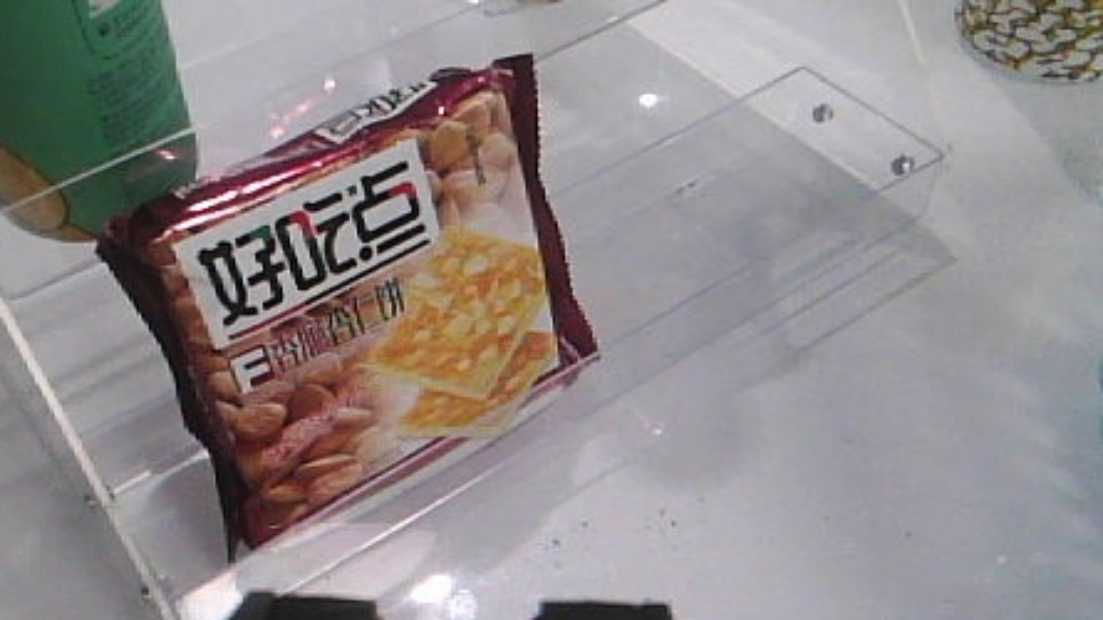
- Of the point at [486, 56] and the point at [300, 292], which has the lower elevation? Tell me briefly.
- The one that's lower is the point at [300, 292].
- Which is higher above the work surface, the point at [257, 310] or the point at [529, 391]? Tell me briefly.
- The one that's higher is the point at [257, 310].
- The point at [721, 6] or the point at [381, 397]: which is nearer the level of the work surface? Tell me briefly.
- Of the point at [721, 6] and the point at [381, 397], the point at [721, 6] is lower.
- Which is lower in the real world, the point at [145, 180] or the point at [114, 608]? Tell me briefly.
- Of the point at [145, 180] and the point at [114, 608], the point at [114, 608] is lower.
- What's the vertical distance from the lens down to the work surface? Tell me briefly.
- The lens's height over the work surface is 34.8 centimetres.
